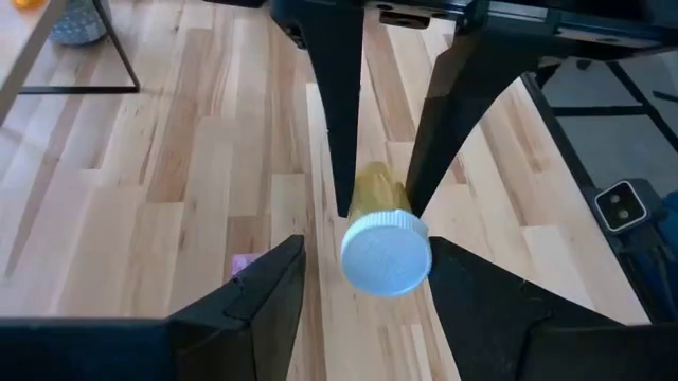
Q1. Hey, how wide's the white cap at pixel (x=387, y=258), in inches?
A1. 1.0 in

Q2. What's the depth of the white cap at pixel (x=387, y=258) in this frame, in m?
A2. 0.099 m

